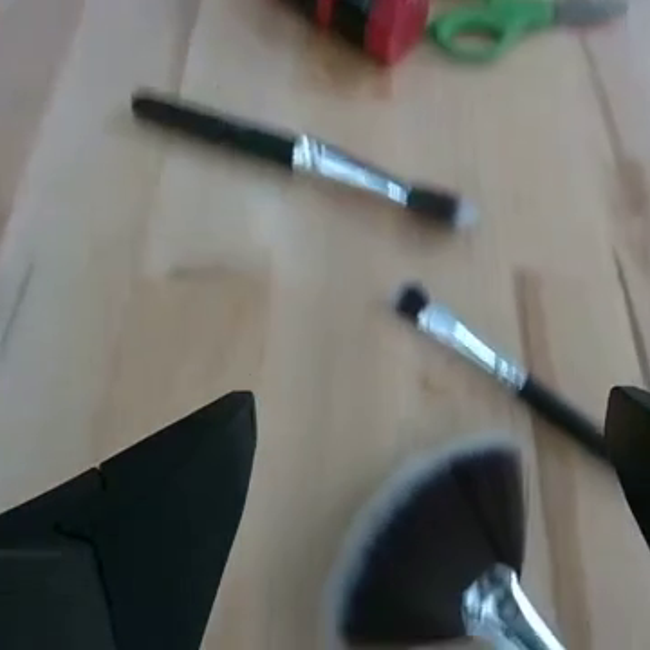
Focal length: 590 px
the handle at <560, 414> left/right of gripper ... Right
fingers to the handle at <560, 414> forward along the gripper's axis ... 7.5 cm
gripper advance to level with the thin black brush at <423, 313> ... 9.5 cm
